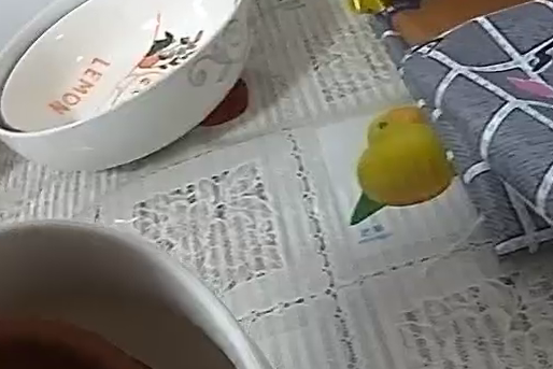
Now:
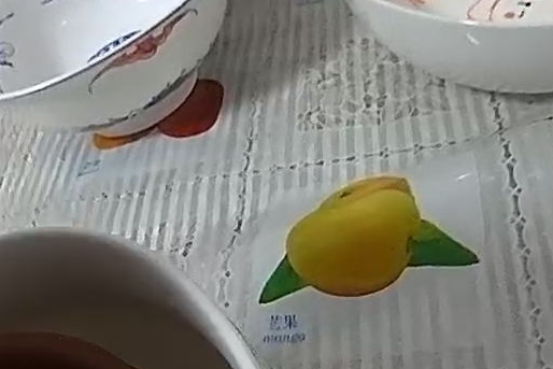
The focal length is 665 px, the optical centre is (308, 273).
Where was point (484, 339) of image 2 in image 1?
hidden
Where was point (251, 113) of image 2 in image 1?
out of view
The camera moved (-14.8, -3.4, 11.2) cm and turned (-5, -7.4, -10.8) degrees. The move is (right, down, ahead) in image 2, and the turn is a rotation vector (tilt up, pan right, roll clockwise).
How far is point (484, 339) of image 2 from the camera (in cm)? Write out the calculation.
Match in image 1: hidden, so can't triangulate
Depth by eye: about 24.0 cm
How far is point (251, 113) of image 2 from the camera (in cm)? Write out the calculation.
Match in image 1: out of view, so can't triangulate
Depth by eye: about 34.4 cm
